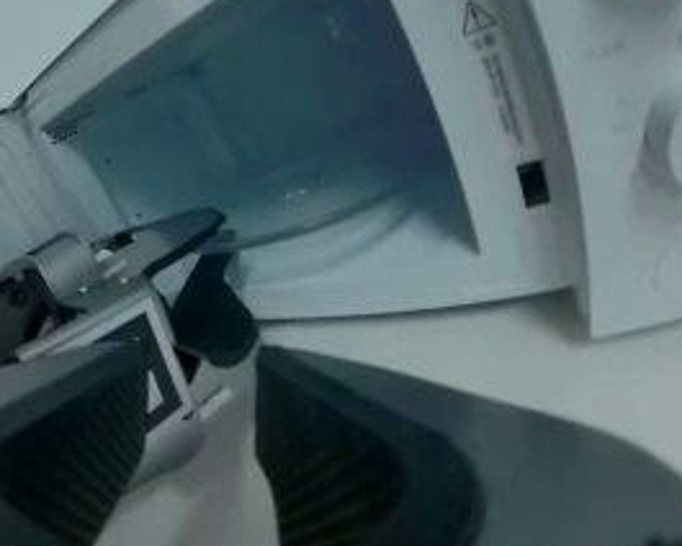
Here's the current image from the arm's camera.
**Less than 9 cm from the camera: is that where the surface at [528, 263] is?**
nope

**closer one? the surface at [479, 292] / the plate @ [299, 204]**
surface at [479, 292]

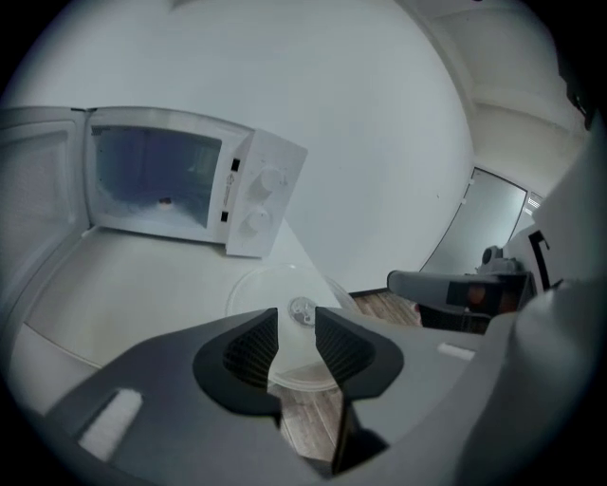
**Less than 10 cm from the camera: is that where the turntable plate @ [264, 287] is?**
nope

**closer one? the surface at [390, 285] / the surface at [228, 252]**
surface at [390, 285]

